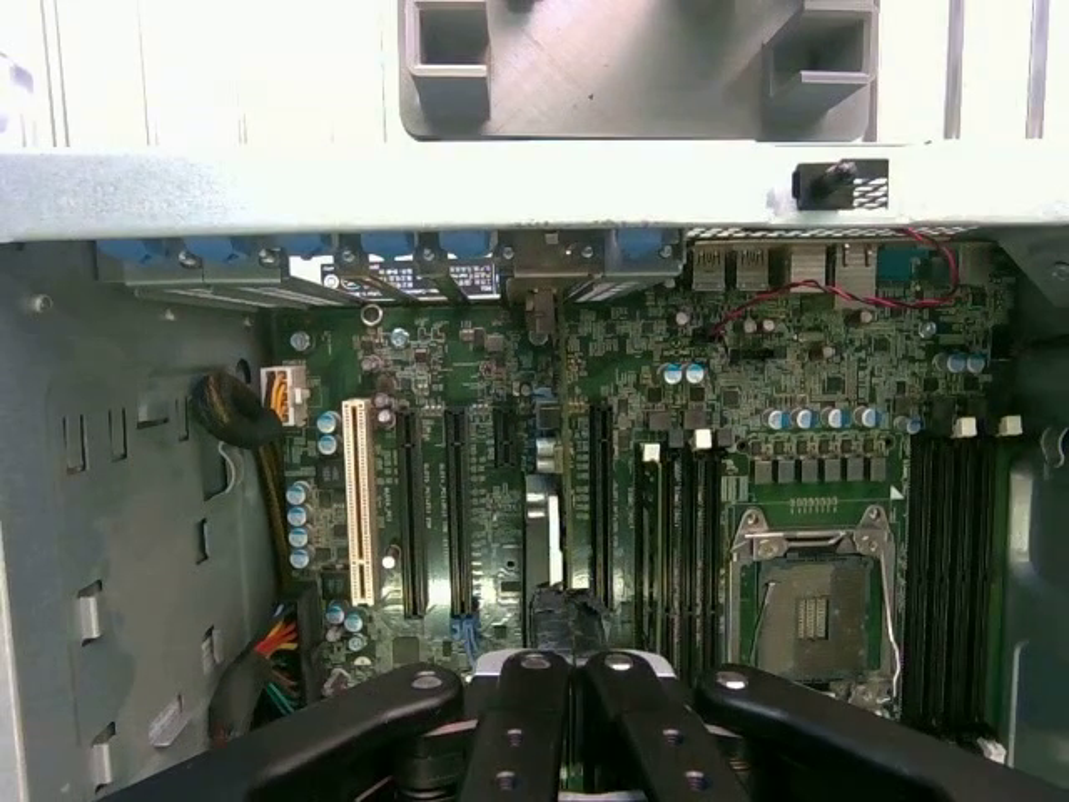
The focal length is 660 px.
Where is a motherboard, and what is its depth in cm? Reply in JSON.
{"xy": [689, 455], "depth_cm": 28.3}
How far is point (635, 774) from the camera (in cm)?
7.9
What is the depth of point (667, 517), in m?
0.28
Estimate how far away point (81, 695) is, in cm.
15.8
